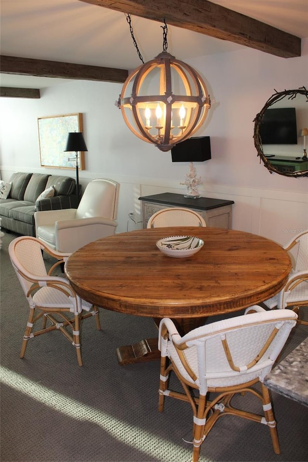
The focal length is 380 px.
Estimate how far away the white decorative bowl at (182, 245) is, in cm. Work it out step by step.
Endpoints: (155, 244), (204, 244)
Actual size ≈ 28.9 cm
Size in pixels = 204 - 155 = 49 px
Distance from the camera = focal length × actual size / size in pixels = 380 × 28.9 / 49 = 224.1 cm
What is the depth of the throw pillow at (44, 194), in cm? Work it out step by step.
Endpoints: (36, 199), (54, 193)
Actual size ≈ 27.6 cm
Size in pixels = √((54 - 36)² + (199 - 193)²) = 19 px
Distance from the camera = focal length × actual size / size in pixels = 380 × 27.6 / 19 = 552.0 cm
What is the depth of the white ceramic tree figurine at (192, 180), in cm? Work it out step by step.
Endpoints: (189, 163), (199, 197)
Actual size ≈ 39.0 cm
Size in pixels = √((199 - 189)² + (197 - 163)²) = 35 px
Distance from the camera = focal length × actual size / size in pixels = 380 × 39.0 / 35 = 423.4 cm
